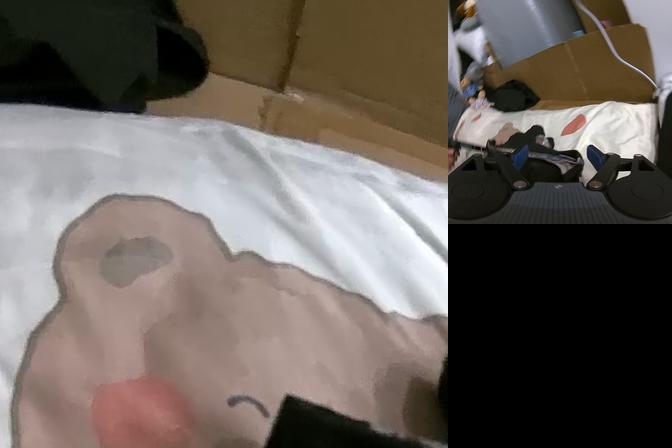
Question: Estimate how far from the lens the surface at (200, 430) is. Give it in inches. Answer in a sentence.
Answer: The distance from the camera to the surface at (200, 430) comes out to 7.0 inches.

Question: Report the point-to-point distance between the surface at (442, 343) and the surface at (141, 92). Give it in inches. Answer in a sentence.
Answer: As the crow flies, the surface at (442, 343) to the surface at (141, 92) is 8.4 inches.

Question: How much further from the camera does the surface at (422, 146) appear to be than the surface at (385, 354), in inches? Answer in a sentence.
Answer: The distance from the camera to the surface at (422, 146) minus the distance to the surface at (385, 354) comes out to 7.0 inches.

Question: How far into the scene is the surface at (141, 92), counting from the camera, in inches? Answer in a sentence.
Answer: The camera is separated from the surface at (141, 92) by 12.7 inches.

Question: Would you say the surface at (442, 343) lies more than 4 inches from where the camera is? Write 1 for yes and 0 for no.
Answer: 1

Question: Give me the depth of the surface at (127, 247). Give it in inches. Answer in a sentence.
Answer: The distance between the lens and the surface at (127, 247) is 9.2 inches.

